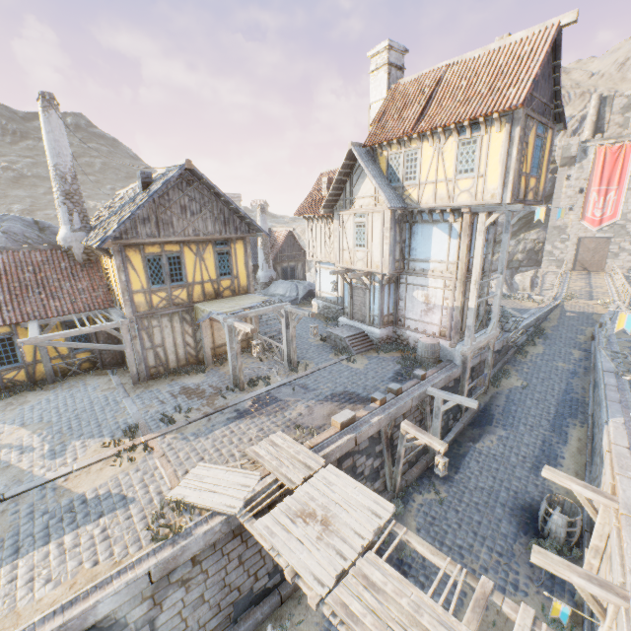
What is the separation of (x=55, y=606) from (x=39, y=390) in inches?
417

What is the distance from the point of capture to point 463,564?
30.4ft

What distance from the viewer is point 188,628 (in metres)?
6.98

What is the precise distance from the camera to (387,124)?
14.6 meters

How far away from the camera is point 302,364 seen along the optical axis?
49.5 feet

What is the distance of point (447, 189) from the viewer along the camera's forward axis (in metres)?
12.9

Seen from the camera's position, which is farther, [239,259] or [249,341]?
[249,341]

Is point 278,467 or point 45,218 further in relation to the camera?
point 45,218

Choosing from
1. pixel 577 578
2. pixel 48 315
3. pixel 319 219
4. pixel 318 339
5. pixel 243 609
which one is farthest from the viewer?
pixel 319 219

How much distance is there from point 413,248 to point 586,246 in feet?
115

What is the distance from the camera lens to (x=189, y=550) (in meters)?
6.71

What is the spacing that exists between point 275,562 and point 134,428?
19.4ft

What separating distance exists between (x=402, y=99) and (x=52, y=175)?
647 inches

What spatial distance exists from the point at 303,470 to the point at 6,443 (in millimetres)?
9694

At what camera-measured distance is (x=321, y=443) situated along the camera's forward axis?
9.52 metres

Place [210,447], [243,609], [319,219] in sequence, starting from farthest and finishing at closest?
[319,219]
[210,447]
[243,609]

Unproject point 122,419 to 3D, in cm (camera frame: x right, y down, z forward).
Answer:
(-680, 367, 1112)

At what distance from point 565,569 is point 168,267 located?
1497 cm

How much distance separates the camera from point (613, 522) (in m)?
6.91

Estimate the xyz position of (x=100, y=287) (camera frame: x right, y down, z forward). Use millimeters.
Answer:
(-10194, -1330, 14930)

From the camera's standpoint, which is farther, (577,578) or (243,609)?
(243,609)

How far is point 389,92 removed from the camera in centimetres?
1571

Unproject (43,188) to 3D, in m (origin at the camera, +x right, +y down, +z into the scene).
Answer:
(-61.34, -28.61, 71.25)
